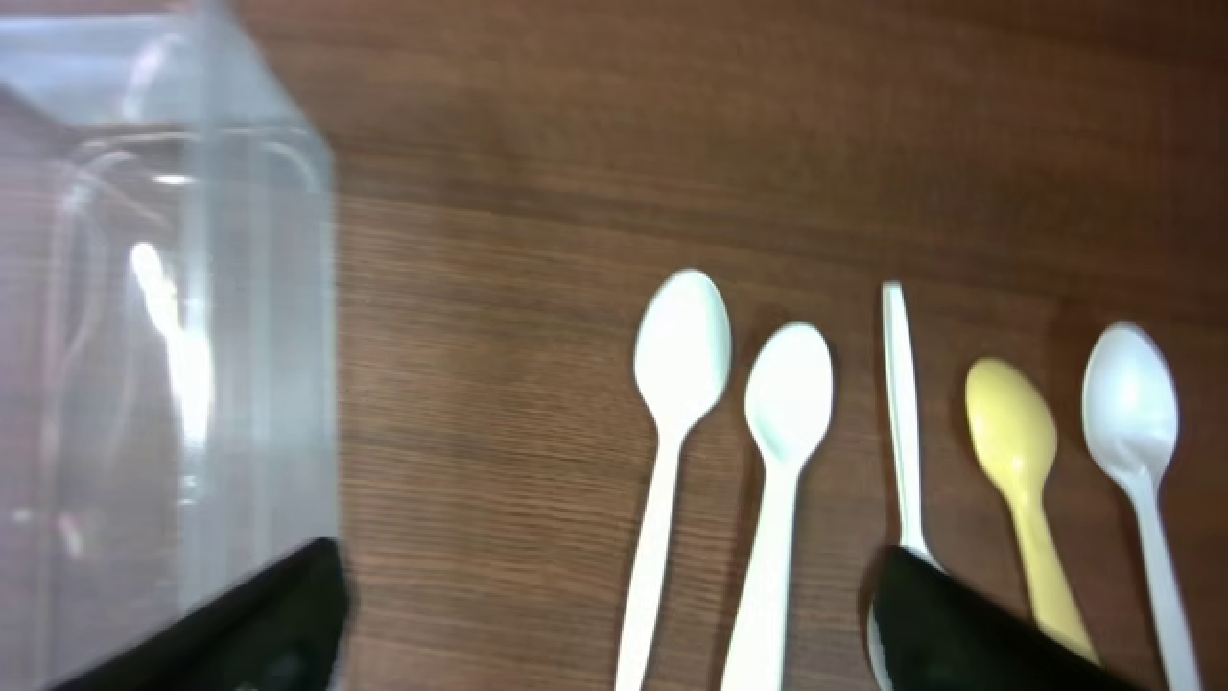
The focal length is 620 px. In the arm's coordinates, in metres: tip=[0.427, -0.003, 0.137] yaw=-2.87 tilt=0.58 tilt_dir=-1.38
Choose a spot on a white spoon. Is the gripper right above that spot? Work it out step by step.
White spoon: at (684, 336)
Spot straight below the gripper: (587, 488)
Offset right in the image ≈ 0.037 m
Offset up in the image ≈ 0.059 m
Image right, in the arm's axes = (cos(yaw), sin(yaw)) = (cos(-2.87), sin(-2.87)) = (-0.963, -0.268)
Image up, in the arm's axes = (-sin(yaw), cos(yaw)) = (0.268, -0.963)
Move = offset right * image right + offset up * image up = 0.037 * (-0.963, -0.268) + 0.059 * (0.268, -0.963) = (-0.020, -0.067) m
Target = tip + move = (0.427, -0.003) + (-0.020, -0.067) = (0.407, -0.070) m
Length of the move = sqrt((-0.020)^2 + (-0.067)^2) = 0.070 m
Lined up (within 0.02 m)? 0.070 >= 0.02, so no
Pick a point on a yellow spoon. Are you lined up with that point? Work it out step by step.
Yellow spoon: at (1008, 411)
Spot straight below the gripper: (587, 488)
Offset right in the image ≈ 0.163 m
Offset up in the image ≈ 0.030 m
Image right, in the arm's axes = (cos(yaw), sin(yaw)) = (cos(-2.87), sin(-2.87)) = (-0.963, -0.268)
Image up, in the arm's axes = (-sin(yaw), cos(yaw)) = (0.268, -0.963)
Move = offset right * image right + offset up * image up = 0.163 * (-0.963, -0.268) + 0.030 * (0.268, -0.963) = (-0.149, -0.073) m
Target = tip + move = (0.427, -0.003) + (-0.149, -0.073) = (0.278, -0.076) m
Length of the move = sqrt((-0.149)^2 + (-0.073)^2) = 0.166 m
Lined up (within 0.02 m)? 0.166 >= 0.02, so no
